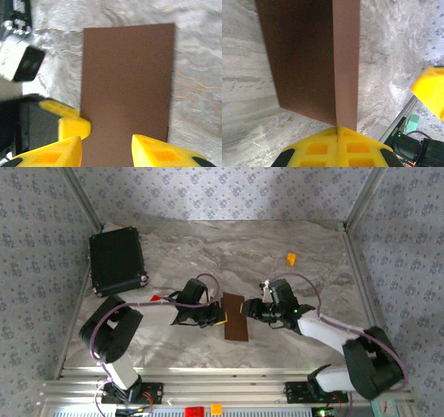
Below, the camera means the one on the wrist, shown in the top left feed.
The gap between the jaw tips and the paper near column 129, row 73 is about 8 cm.
